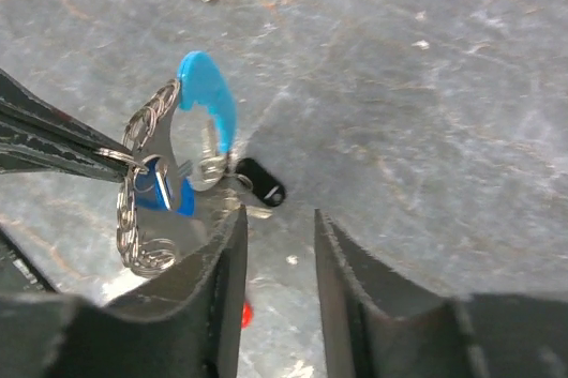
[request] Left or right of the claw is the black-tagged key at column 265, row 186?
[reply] left
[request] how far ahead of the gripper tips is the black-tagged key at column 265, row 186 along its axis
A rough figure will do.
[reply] 12 centimeters
